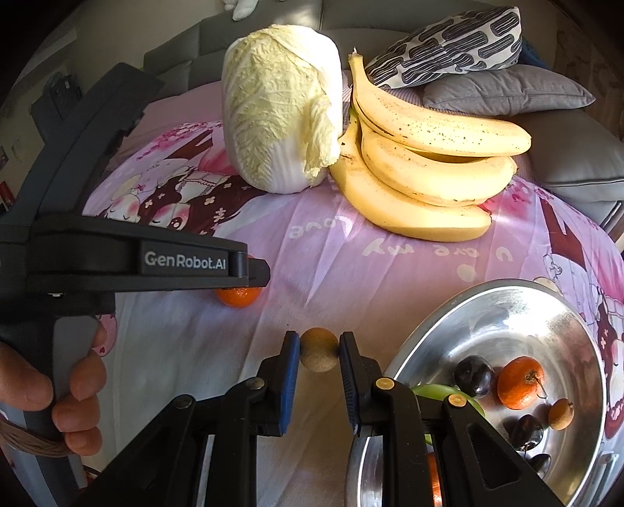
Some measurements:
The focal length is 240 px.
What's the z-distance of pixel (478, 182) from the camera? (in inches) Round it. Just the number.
6

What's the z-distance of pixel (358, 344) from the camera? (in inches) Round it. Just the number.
6

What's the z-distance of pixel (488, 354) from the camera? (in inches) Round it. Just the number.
5

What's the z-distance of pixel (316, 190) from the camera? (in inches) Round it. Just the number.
9

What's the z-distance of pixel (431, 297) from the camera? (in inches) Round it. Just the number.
7

